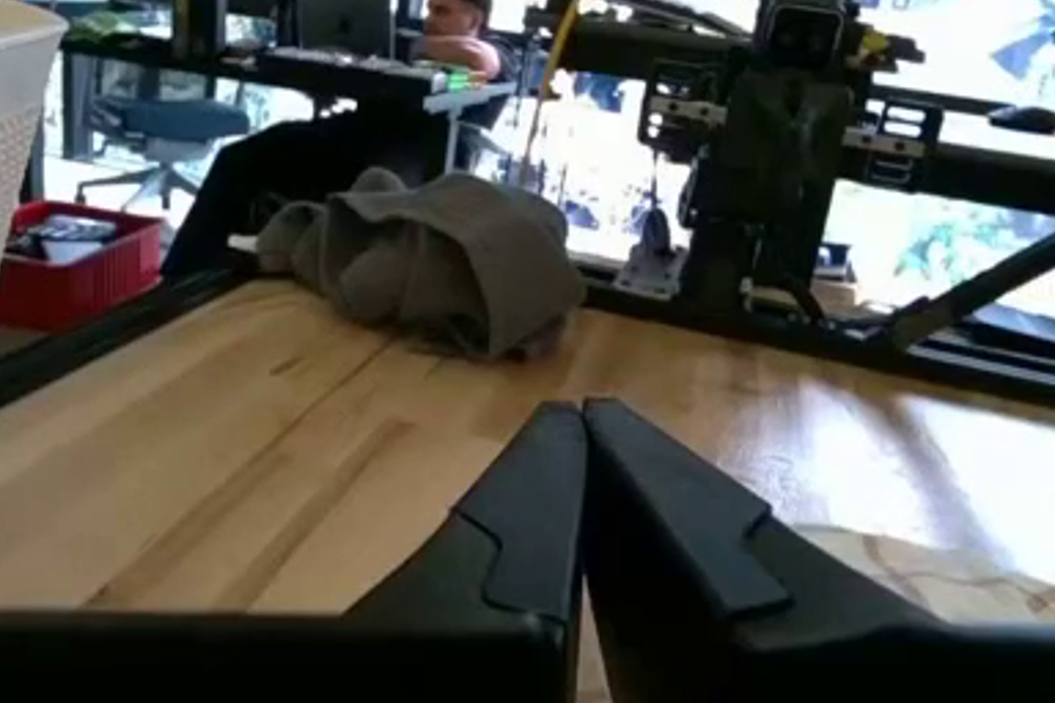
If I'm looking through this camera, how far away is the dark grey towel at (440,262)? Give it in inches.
It's 24.7 in away.

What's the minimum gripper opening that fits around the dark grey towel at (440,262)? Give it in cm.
I'd estimate 11.6 cm.

